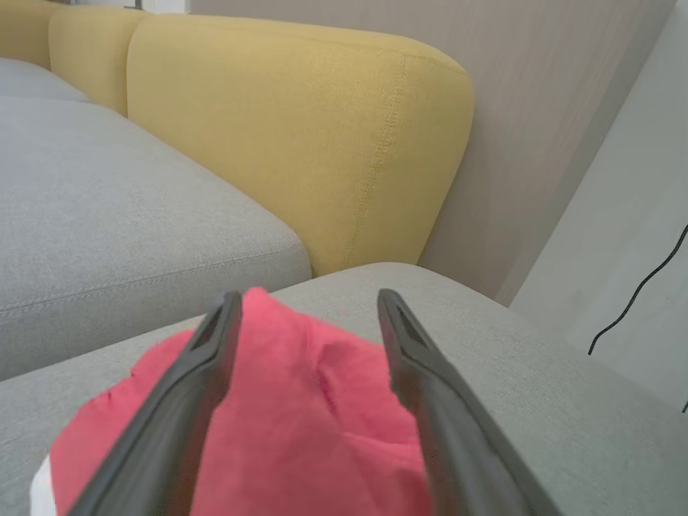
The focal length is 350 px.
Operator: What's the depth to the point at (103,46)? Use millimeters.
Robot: 1186 mm from the camera.
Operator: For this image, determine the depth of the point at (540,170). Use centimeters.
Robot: 69.8 cm.
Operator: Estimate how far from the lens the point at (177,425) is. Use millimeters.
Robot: Its depth is about 59 mm.
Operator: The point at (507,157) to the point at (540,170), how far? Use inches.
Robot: They're about 2.7 in apart.
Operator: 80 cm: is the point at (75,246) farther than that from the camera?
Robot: No.
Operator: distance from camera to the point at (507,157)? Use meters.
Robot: About 0.730 m.
